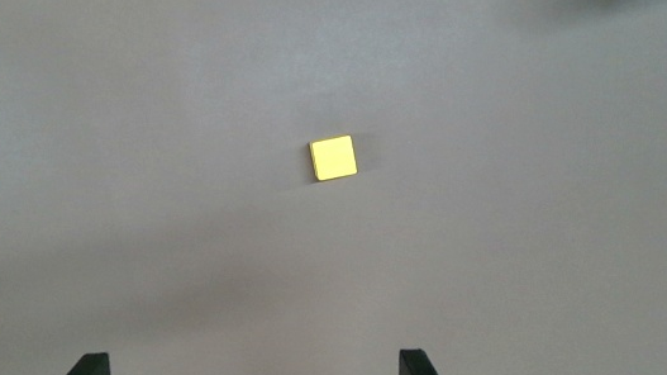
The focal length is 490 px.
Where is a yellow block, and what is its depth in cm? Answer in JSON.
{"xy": [333, 153], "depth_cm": 63.1}
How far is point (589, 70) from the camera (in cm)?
66.3
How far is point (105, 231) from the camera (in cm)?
67.4
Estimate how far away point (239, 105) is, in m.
0.657
